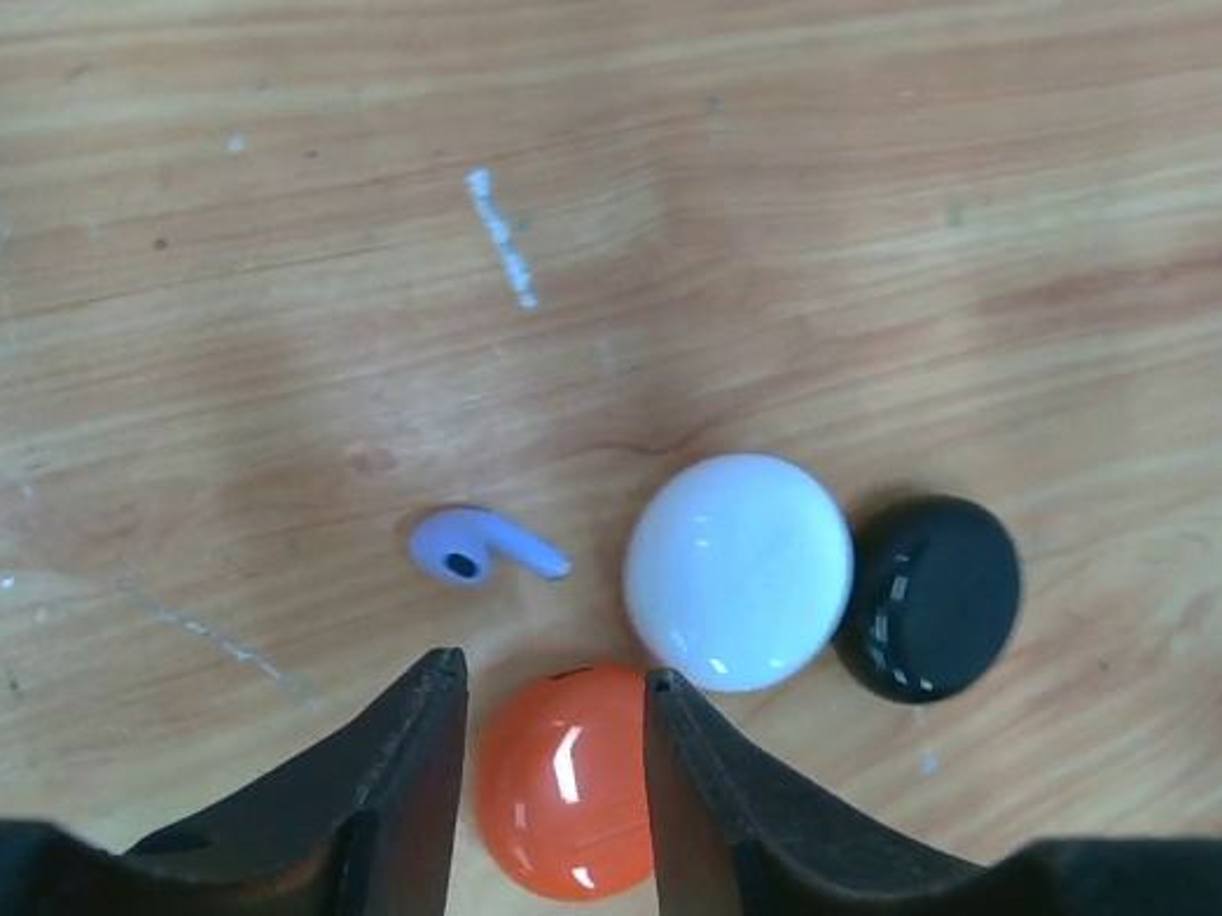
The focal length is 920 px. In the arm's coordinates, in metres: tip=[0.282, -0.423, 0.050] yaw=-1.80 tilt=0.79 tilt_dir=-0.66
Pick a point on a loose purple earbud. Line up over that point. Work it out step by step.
Loose purple earbud: at (484, 550)
Going straight down, the gripper lands at: (478, 630)
Gap right in the picture ≈ -0.002 m
Gap up in the picture ≈ 0.018 m
Picture right, in the arm's axes = (cos(yaw), sin(yaw)) = (cos(-1.80), sin(-1.80)) = (-0.227, -0.974)
Picture up, in the arm's axes = (-sin(yaw), cos(yaw)) = (0.974, -0.227)
Move = gap right · picture right + gap up · picture up = -0.002 · (-0.227, -0.974) + 0.018 · (0.974, -0.227) = (0.018, -0.002) m
Target = tip + move = (0.282, -0.423) + (0.018, -0.002) = (0.300, -0.425) m
Length of the move = √(0.018² + (-0.002)²) = 0.018 m
Lined up to begin with (within 0.02 m)? 0.018 < 0.02, so yes
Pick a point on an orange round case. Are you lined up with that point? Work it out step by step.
Orange round case: at (573, 807)
Going straight down, the gripper lands at: (478, 630)
Gap right in the picture ≈ 0.014 m
Gap up in the picture ≈ -0.032 m
Picture right, in the arm's axes = (cos(yaw), sin(yaw)) = (cos(-1.80), sin(-1.80)) = (-0.227, -0.974)
Picture up, in the arm's axes = (-sin(yaw), cos(yaw)) = (0.974, -0.227)
Move = gap right · picture right + gap up · picture up = 0.014 · (-0.227, -0.974) + (-0.032) · (0.974, -0.227) = (-0.034, -0.006) m
Target = tip + move = (0.282, -0.423) + (-0.034, -0.006) = (0.248, -0.429) m
Length of the move = √((-0.034)² + (-0.006)²) = 0.035 m
Lined up (within 0.02 m)? 0.035 ≥ 0.02, so no
